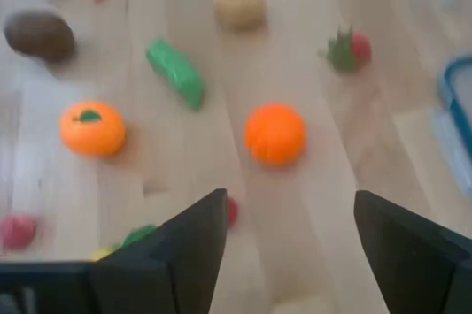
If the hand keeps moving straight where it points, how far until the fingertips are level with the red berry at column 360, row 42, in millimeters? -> Approx. 179 mm
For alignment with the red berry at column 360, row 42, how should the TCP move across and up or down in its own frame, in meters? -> Right by 0.072 m and up by 0.061 m
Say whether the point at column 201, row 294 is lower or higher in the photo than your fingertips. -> Lower
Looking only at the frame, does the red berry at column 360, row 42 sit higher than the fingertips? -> Yes
